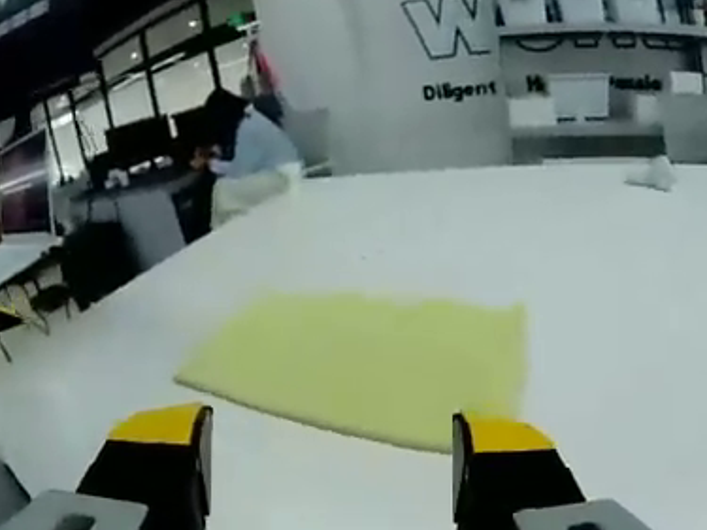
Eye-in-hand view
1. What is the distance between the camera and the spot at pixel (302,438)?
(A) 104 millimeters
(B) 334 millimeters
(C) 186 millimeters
B
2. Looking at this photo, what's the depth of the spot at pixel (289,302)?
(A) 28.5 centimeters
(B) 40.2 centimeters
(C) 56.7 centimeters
C
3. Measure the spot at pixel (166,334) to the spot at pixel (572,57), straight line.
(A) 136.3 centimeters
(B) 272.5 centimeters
B
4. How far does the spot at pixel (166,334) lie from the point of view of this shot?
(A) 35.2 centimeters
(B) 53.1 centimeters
B
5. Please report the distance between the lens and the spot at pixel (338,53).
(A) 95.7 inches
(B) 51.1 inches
A
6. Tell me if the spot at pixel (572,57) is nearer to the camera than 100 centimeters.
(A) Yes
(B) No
B
